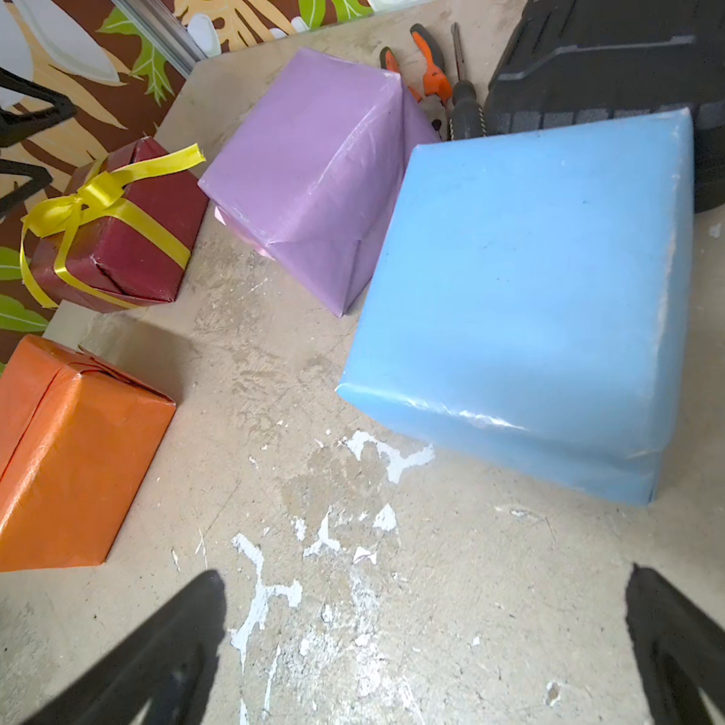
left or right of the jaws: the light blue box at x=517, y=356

right

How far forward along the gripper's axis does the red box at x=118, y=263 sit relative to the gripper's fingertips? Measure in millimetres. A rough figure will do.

around 297 mm

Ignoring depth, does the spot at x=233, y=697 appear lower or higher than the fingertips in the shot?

lower

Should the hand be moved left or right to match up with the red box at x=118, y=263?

left

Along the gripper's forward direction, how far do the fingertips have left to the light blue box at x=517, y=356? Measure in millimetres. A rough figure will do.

around 75 mm

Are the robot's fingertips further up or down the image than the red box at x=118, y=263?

down

